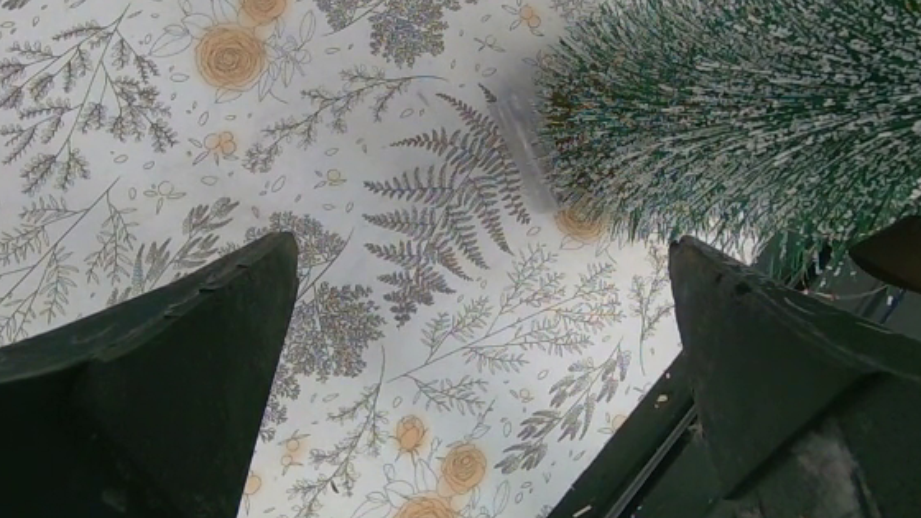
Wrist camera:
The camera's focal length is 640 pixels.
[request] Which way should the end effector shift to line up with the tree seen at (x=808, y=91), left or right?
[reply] My answer: right.
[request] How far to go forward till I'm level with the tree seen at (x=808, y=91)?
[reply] 48 mm or so.
